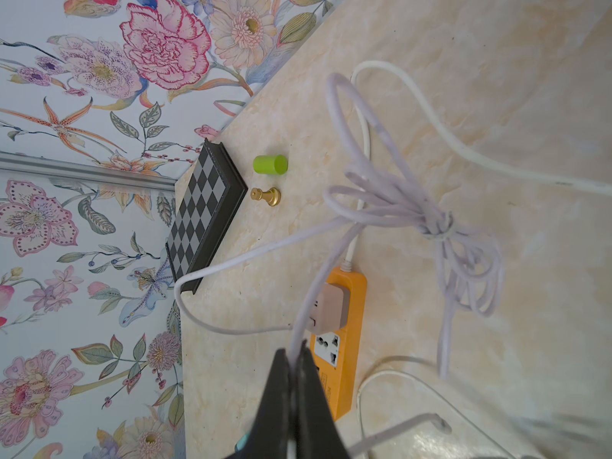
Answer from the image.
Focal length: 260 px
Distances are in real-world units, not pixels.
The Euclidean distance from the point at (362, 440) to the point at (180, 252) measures 50.9 cm.
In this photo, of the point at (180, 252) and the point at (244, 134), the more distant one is the point at (180, 252).
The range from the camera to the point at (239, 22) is 37.3 cm.
